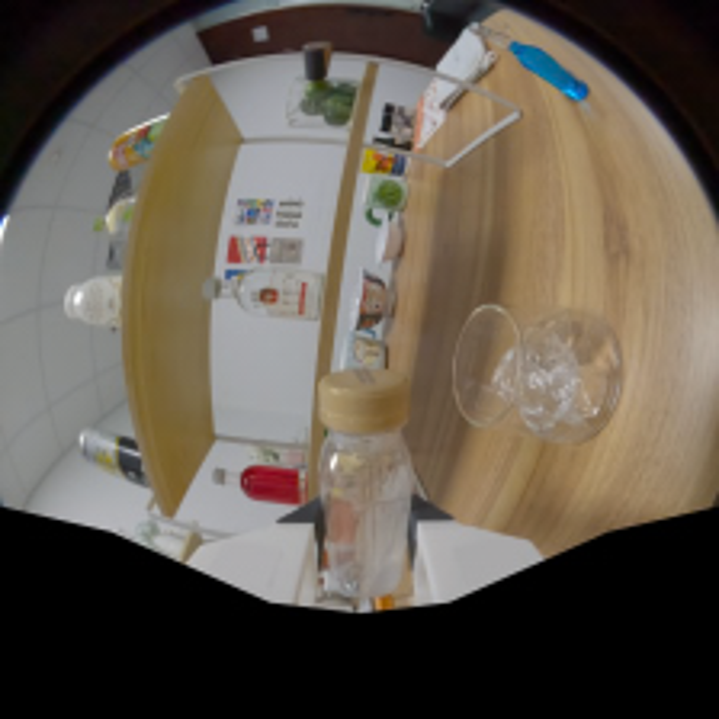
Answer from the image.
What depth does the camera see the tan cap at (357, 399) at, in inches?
3.5 inches
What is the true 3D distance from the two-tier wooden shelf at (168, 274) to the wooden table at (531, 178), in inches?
13.9 inches
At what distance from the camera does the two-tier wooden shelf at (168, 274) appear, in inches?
8.7 inches
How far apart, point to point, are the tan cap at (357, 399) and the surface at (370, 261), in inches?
79.3 inches
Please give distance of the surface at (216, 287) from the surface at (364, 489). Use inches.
7.4 inches
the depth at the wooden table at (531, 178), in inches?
6.7 inches
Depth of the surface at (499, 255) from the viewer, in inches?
9.3 inches
